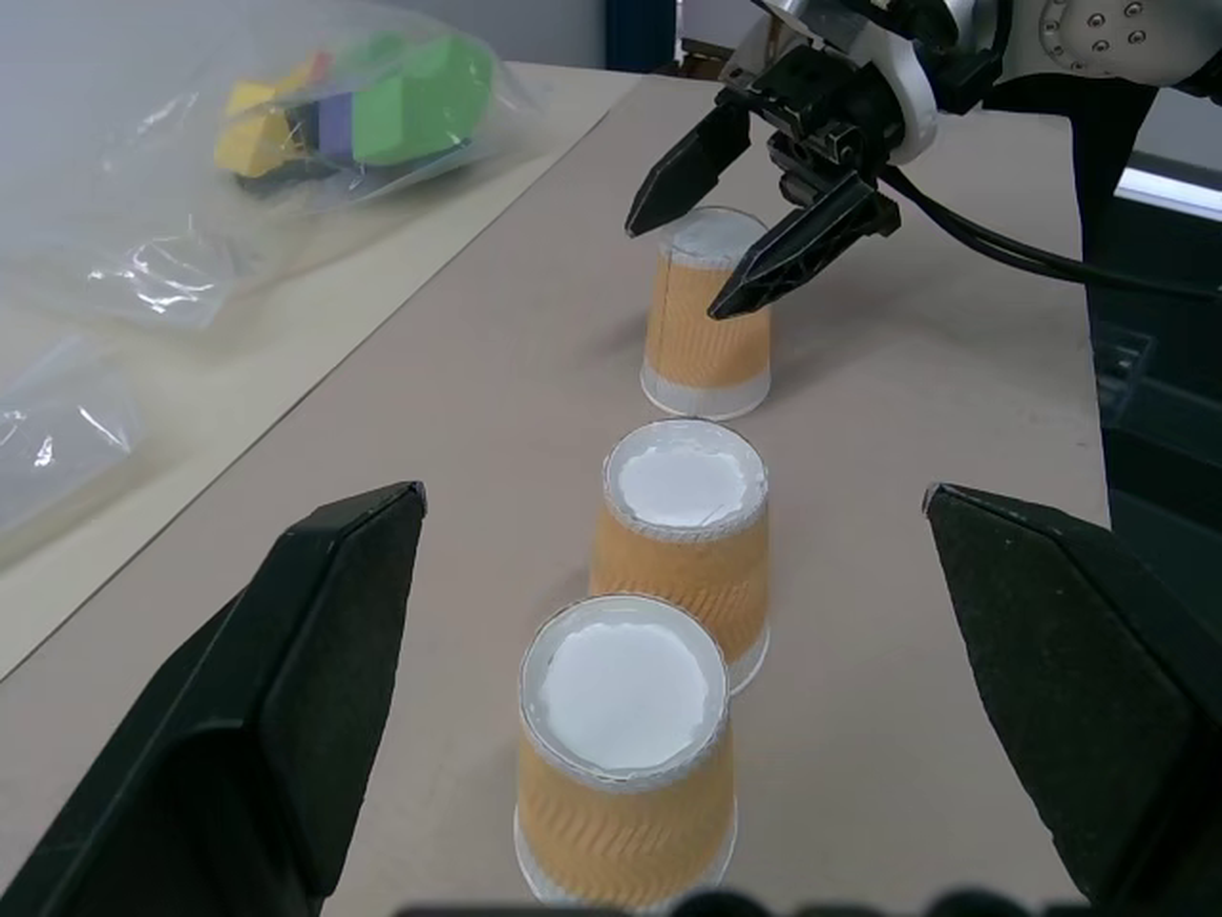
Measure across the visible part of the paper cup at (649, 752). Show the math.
Physical size ≈ 5.1 cm
Edge pixels: (520, 752), (730, 752)
Size in the image = 730 − 520 = 210 px
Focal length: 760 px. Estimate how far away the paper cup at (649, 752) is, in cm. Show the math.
Depth = focal length × physical size ÷ size in the image = 760 × 5.1 ÷ 210 = 18.5 cm
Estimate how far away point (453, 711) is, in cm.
26.5
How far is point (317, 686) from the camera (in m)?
0.07
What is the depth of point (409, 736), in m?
0.26
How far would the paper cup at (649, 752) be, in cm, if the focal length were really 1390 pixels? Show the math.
Depth = focal length × physical size ÷ size in the image = 1390 × 5.1 ÷ 210 = 33.8 cm
